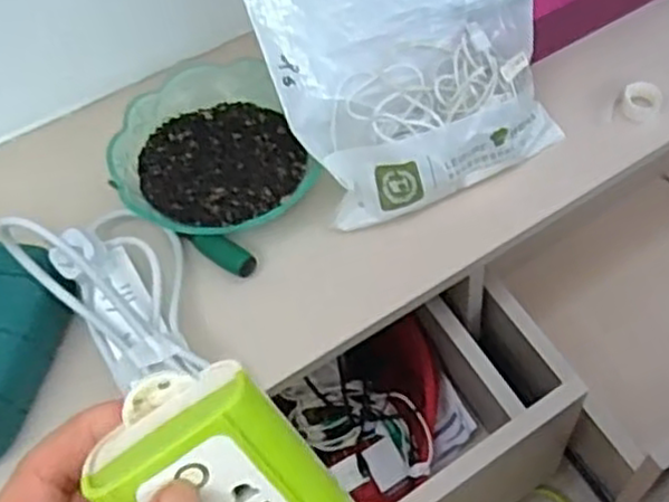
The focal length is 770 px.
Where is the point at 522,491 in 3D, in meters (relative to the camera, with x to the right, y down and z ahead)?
(0.216, 0.274, 0.873)

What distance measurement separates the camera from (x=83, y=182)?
72.1 centimetres

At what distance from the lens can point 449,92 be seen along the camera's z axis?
2.092 ft

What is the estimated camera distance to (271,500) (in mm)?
249

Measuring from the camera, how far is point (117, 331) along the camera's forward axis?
61.9 centimetres

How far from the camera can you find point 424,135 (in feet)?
2.053

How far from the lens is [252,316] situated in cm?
65.6

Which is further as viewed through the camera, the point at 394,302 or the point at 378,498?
the point at 378,498

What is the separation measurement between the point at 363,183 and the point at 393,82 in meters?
0.091

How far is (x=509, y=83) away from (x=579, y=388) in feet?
0.857

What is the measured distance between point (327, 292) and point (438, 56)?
223 mm

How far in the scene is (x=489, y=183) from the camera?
69.5 cm

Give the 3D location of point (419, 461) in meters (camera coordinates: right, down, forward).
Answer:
(0.089, 0.212, 0.791)

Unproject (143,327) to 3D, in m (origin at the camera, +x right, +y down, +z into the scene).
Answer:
(-0.137, 0.055, 0.607)

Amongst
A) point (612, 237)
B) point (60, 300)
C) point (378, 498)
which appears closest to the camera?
point (60, 300)

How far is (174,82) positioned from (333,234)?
0.208 m

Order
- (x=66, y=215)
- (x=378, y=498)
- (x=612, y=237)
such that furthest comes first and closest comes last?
(x=612, y=237) > (x=378, y=498) > (x=66, y=215)

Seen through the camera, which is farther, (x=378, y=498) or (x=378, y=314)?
(x=378, y=498)

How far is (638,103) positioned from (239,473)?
0.598m

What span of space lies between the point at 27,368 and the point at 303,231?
0.225 metres

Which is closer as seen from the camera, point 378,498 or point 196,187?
point 196,187

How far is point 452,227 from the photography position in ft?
2.263

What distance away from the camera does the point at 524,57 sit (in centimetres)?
64.5
